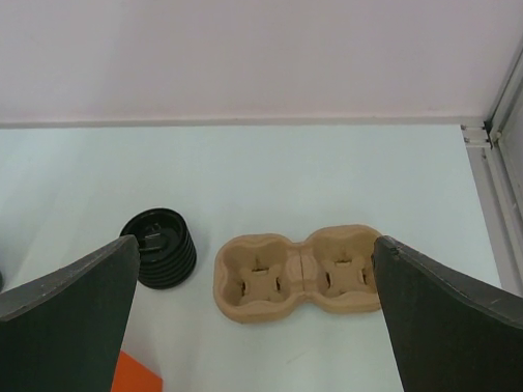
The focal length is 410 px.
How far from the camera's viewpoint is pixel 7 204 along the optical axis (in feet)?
2.246

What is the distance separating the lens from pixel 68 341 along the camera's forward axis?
0.095 metres

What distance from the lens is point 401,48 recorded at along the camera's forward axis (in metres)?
0.610

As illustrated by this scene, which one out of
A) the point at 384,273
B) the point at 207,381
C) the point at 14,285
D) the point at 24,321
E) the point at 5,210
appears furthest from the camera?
the point at 5,210

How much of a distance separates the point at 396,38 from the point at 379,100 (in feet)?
0.380

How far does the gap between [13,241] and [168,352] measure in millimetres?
332

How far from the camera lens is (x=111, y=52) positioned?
2.211ft

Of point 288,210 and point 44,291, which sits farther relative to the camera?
point 288,210

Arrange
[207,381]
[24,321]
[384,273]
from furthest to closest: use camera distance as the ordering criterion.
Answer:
[207,381] > [384,273] > [24,321]

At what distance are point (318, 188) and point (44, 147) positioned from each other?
52.8cm

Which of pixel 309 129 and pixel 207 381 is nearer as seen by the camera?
pixel 207 381

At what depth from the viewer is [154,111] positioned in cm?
77.1

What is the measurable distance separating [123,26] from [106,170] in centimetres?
24.1

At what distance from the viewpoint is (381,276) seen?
0.465 feet

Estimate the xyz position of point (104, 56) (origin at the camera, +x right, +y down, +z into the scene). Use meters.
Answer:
(-0.266, -0.237, 0.683)

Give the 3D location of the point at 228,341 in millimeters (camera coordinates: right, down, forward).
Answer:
(-41, 181, 501)

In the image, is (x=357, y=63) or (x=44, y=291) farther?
(x=357, y=63)

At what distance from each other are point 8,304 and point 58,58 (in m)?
0.730

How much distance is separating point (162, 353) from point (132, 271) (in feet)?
1.325

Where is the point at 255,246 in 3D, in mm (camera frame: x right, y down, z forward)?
(-8, 63, 508)

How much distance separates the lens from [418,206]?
1.922 ft

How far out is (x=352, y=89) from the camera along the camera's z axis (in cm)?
67.9

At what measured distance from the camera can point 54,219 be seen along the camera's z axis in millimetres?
653
